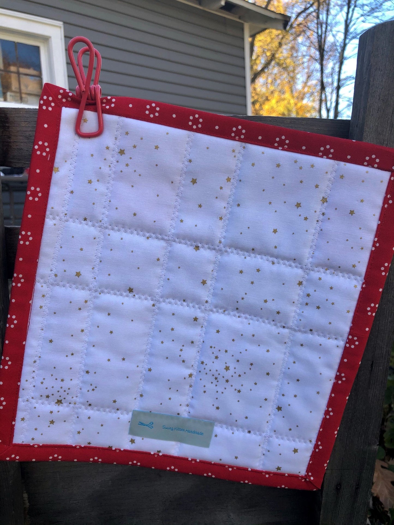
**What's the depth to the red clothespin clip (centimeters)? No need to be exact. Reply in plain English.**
The distance from the camera to the red clothespin clip is 24 cm.

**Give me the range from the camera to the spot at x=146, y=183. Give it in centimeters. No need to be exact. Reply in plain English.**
The estimated depth of the spot at x=146, y=183 from the camera is 25 cm.

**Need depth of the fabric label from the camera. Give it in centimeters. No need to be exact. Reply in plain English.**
Measured from the camera, the fabric label is 28 cm away.

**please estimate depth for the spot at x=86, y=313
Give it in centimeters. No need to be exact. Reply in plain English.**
Relative to the camera, the spot at x=86, y=313 sits at a depth of 26 cm.

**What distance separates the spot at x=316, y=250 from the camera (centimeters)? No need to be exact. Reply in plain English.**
The depth of the spot at x=316, y=250 is 26 cm.

